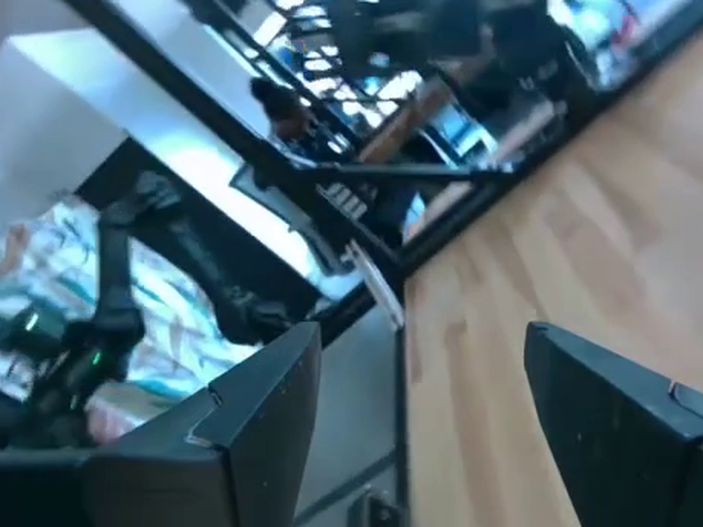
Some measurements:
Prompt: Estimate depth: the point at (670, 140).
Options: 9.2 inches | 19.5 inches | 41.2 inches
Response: 19.5 inches

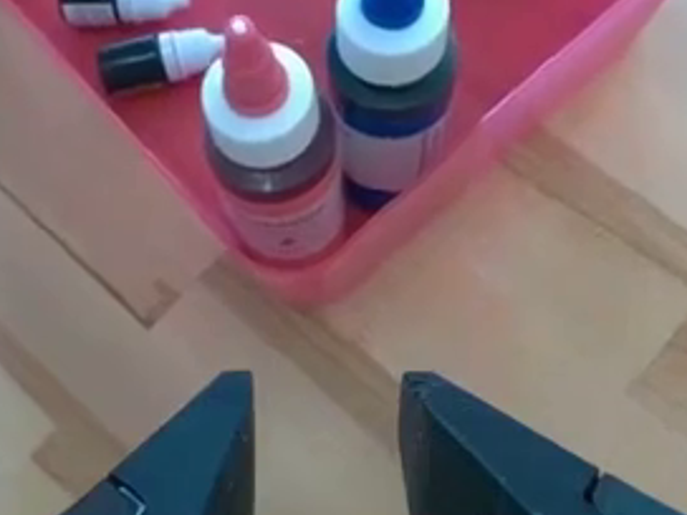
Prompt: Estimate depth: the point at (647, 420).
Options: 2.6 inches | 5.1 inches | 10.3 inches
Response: 10.3 inches

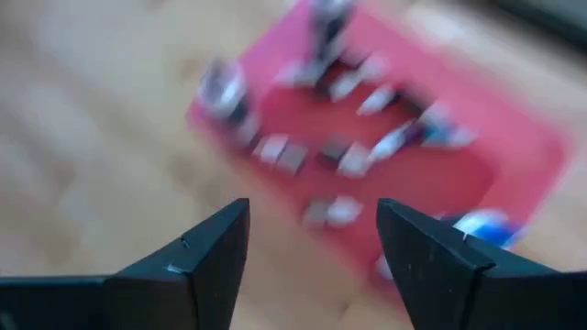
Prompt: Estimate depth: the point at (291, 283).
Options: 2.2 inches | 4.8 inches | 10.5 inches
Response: 10.5 inches

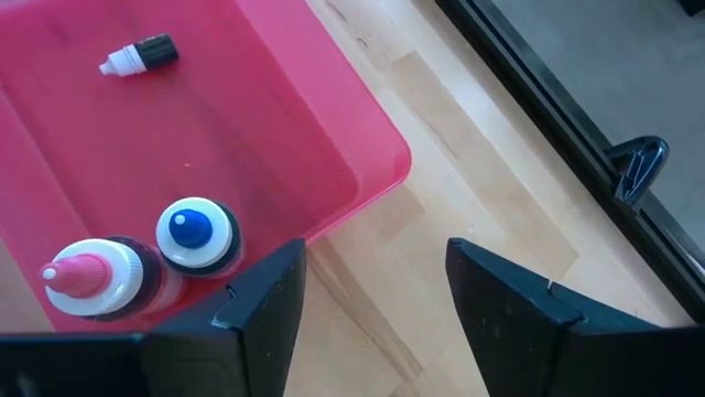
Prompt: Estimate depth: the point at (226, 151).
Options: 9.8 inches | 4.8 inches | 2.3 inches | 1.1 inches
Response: 9.8 inches

